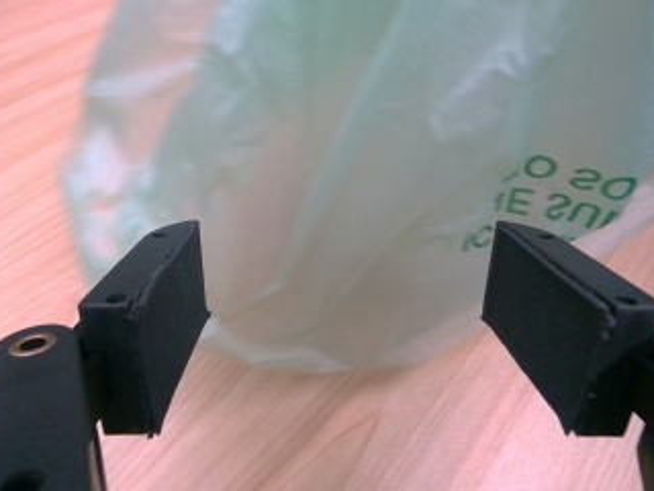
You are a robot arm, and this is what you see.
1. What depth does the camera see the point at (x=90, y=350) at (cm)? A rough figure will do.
7 centimeters
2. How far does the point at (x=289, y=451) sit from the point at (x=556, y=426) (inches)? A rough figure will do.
4 inches
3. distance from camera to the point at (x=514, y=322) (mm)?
88 millimeters
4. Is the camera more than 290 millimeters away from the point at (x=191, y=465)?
No
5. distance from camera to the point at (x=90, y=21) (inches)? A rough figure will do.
13 inches
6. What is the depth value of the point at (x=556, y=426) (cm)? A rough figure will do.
17 centimeters
